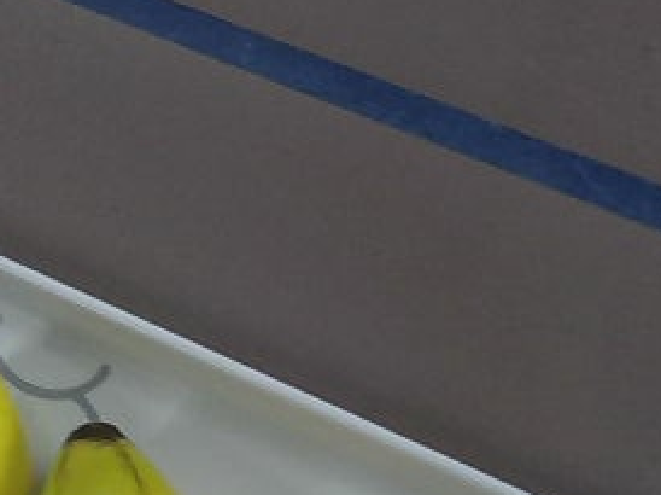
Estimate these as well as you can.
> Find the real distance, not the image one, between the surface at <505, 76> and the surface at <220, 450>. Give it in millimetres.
about 106 millimetres
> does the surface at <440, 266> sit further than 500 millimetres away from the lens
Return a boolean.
false
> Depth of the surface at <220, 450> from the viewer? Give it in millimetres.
about 240 millimetres
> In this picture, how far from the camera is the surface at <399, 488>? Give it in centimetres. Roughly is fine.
about 23 centimetres
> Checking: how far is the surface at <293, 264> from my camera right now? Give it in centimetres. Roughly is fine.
about 25 centimetres
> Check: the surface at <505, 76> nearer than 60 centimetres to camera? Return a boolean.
true
